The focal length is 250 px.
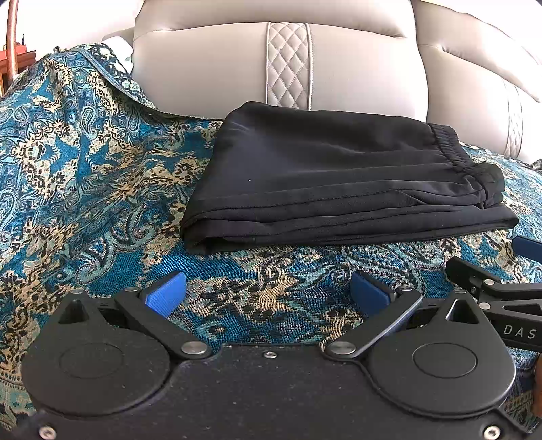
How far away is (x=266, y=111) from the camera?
312 millimetres

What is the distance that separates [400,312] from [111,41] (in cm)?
64.3

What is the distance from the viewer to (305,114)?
11.85 inches

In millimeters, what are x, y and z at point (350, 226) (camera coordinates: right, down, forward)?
(55, 10, 167)

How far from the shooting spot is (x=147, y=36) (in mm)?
435

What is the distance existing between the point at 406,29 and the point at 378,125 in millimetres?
414

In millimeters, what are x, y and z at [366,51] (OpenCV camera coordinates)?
(203, -337, 420)

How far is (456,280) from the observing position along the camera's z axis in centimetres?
13.9

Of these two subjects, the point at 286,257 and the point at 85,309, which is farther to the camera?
the point at 286,257

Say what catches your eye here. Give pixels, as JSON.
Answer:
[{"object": "black pants", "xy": [339, 179]}]

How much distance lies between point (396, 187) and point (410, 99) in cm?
42.0

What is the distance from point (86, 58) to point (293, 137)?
0.443 metres

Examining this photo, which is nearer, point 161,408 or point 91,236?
point 161,408

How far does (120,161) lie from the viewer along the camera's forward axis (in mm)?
338

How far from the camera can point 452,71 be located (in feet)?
1.394

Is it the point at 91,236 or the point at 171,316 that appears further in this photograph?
the point at 91,236

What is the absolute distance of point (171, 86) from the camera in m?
0.447

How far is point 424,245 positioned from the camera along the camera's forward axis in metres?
0.173
